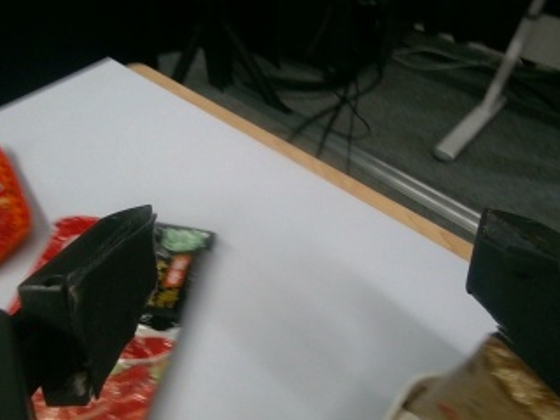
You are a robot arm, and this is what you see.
Q1. What's the length of the vector from the brown packet at column 482, row 385 to the surface at column 541, row 214?
a) 1.3 metres b) 0.6 metres
A1. a) 1.3 metres

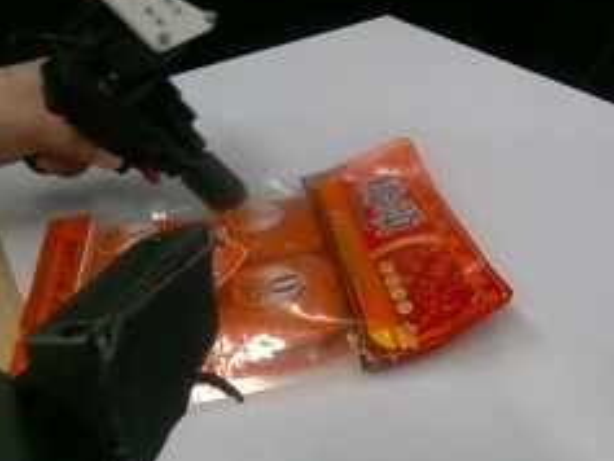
Q2. What's the length of the vector from the surface at column 42, row 426 to the surface at column 66, row 249?
a) 0.6 metres b) 0.3 metres c) 1.0 metres
A2. b) 0.3 metres

